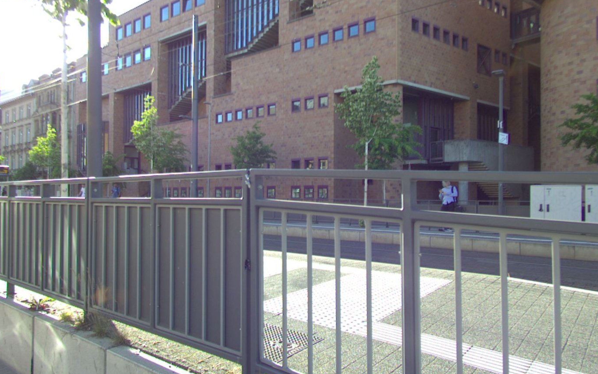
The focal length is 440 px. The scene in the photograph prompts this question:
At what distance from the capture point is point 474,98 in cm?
3426

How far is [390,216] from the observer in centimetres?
1530

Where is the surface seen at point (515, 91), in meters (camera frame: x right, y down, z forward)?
(18.64, -8.05, 39.79)

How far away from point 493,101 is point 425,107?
7.12 meters

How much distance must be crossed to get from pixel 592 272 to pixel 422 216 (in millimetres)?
6704

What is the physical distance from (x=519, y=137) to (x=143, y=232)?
114 ft

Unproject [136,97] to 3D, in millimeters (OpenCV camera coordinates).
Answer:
(-18239, -9807, 47426)

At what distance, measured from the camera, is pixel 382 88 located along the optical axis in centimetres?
1451

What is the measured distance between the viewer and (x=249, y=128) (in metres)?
35.6

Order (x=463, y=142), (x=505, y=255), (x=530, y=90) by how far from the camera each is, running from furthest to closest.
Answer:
(x=530, y=90) → (x=463, y=142) → (x=505, y=255)

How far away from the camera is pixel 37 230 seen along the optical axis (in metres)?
3.20

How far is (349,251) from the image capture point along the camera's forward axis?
1083cm

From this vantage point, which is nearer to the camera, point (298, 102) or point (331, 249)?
point (331, 249)

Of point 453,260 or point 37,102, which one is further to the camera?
point 37,102

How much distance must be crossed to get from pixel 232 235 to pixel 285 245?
137 inches

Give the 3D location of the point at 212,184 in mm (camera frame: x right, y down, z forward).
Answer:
(-7705, -216, 38015)

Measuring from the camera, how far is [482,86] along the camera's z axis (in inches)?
1376

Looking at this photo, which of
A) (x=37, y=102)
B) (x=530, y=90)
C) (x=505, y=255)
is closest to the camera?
(x=505, y=255)

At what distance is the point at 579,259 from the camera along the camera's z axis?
9.65 m

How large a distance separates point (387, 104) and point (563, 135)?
52.9 feet

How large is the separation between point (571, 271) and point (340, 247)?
505 cm

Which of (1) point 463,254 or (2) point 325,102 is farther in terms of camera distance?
(2) point 325,102

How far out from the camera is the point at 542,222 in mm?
12506
